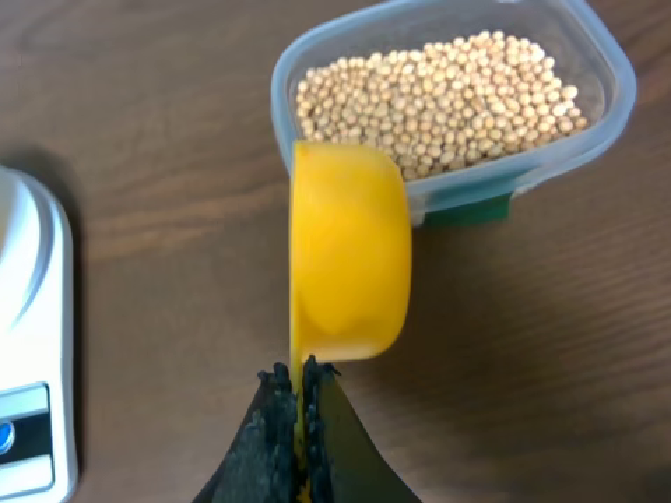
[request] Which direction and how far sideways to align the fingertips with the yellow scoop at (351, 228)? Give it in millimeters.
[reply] Right 15 mm
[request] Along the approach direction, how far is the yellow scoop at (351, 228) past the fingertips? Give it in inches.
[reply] Approx. 1.1 in
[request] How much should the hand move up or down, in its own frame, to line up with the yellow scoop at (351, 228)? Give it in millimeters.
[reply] Up 31 mm
